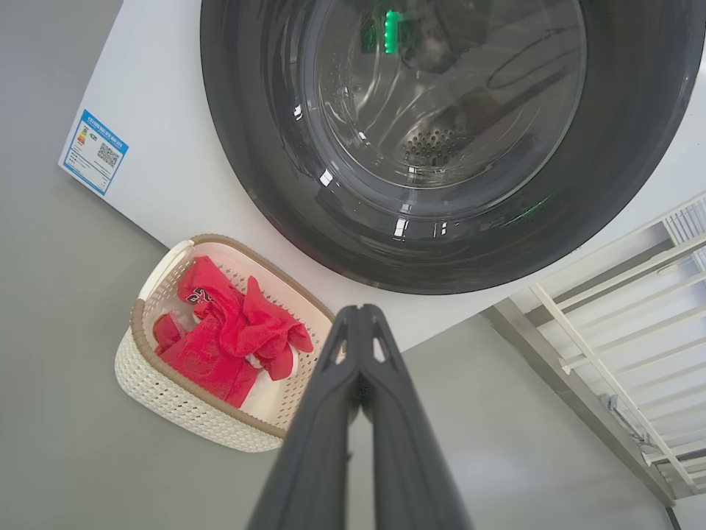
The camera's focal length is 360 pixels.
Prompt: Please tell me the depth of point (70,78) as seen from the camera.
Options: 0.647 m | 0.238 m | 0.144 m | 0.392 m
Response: 0.647 m

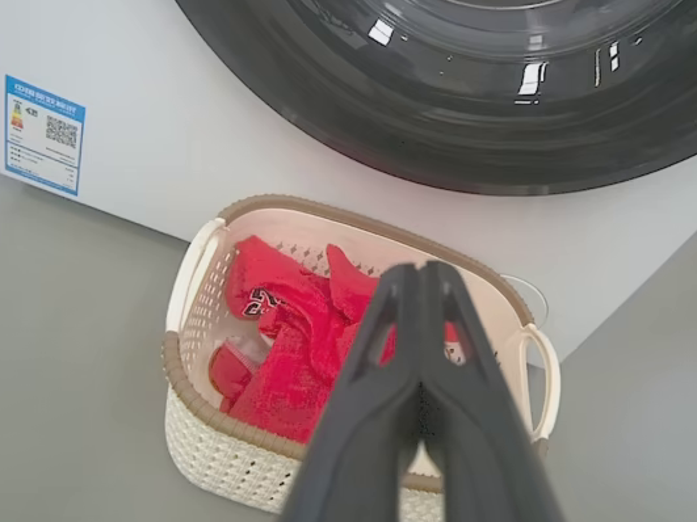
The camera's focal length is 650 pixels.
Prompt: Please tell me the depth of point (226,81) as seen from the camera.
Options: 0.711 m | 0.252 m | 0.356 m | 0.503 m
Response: 0.503 m

